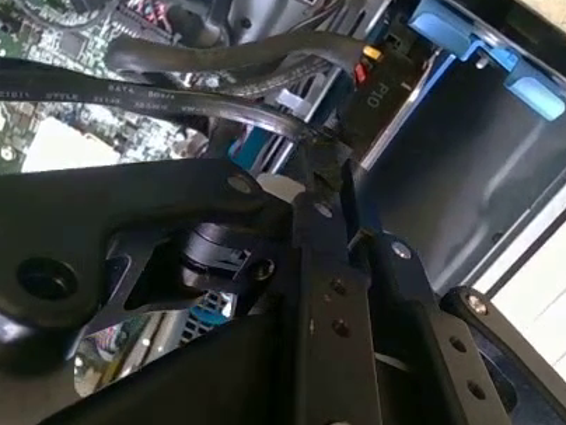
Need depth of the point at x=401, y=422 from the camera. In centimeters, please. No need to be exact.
About 8 cm.
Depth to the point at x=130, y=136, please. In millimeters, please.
About 310 mm.
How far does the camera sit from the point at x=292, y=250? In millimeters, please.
About 101 mm.
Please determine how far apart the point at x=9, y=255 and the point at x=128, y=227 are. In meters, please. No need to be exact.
About 0.02 m.
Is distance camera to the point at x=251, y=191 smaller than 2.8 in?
No.
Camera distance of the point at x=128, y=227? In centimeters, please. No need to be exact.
About 9 cm.
